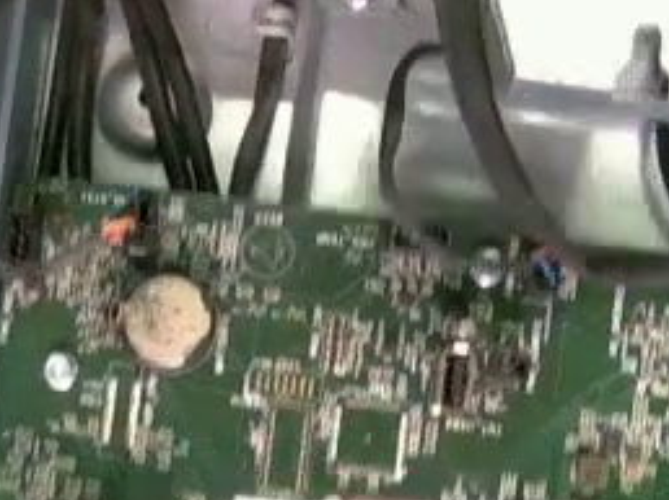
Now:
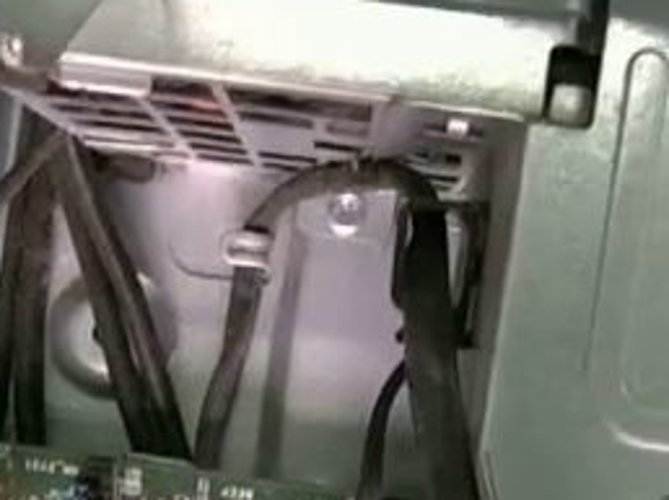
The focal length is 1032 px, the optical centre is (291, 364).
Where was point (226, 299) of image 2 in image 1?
[256, 68]
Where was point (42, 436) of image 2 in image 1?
[92, 190]
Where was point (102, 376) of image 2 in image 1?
[148, 139]
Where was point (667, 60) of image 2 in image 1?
out of view
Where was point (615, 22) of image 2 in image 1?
out of view
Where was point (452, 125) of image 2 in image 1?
out of view
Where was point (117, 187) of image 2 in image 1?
out of view
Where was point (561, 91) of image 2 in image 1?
out of view
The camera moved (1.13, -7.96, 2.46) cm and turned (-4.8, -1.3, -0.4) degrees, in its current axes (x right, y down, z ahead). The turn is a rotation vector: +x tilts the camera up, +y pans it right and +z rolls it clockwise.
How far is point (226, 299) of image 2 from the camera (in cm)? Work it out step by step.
Same point in image 1: (256, 68)
Lens distortion: small
Corrected for the turn = (256, 68) rotated by (4.8, 1.3, 0.4) degrees = (281, -28)
Shift in y = -28 − 299 = -327 px
Pixels from centre = -28 − 364 = -392 px
Depth = (focal length × move down − pixels from centre × move ahead) ÷ shift = (1032 × (-7.96) − (-392) × 2.46) ÷ (-327) = (-8214.72 − (-964.32)) ÷ (-327) = -7250.4 ÷ (-327) = 22.2 cm
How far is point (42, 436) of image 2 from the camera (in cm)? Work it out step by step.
Same point in image 1: (92, 190)
Lens distortion: small
Corrected for the turn = (92, 190) rotated by (4.8, 1.3, 0.4) degrees = (114, 99)
Shift in y = 99 − 436 = -337 px
Pixels from centre = 99 − 364 = -265 px
Depth = (focal length × move down − pixels from centre × move ahead) ÷ shift = (1032 × (-7.96) − (-265) × 2.46) ÷ (-337) = (-8214.72 − (-651.9)) ÷ (-337) = -7562.82 ÷ (-337) = 22.4 cm
